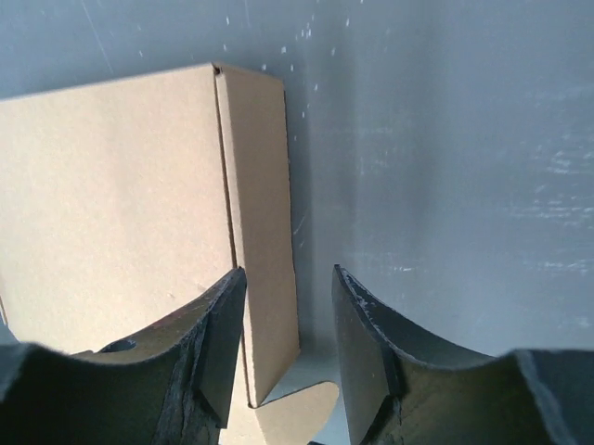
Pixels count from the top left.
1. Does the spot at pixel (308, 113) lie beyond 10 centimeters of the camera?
Yes
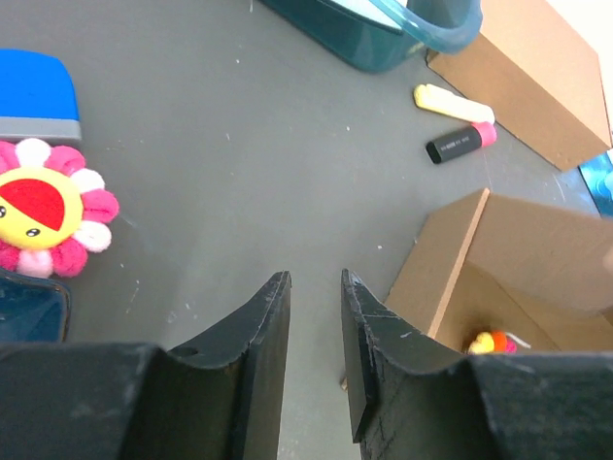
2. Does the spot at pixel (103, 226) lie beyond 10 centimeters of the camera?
Yes
